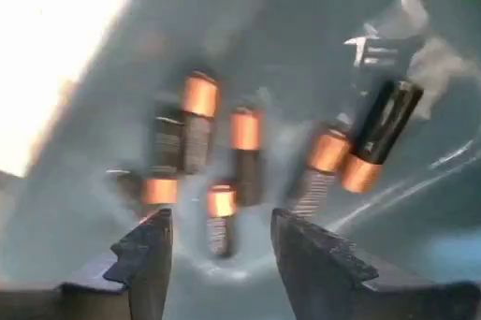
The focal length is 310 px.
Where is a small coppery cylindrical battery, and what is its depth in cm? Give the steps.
Position in the image: (396, 102)
Endpoints: (348, 190), (407, 81)
Span in the image = sqrt((407 - 348)^2 + (190 - 81)^2) = 124 px
Actual span ≈ 5.0 cm
Distance from the camera = focal length * actual span / span in the image = 310 * 5.0 / 124 = 12.5 cm
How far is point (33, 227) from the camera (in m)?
0.227
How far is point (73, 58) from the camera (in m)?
0.149
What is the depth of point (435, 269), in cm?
15.1
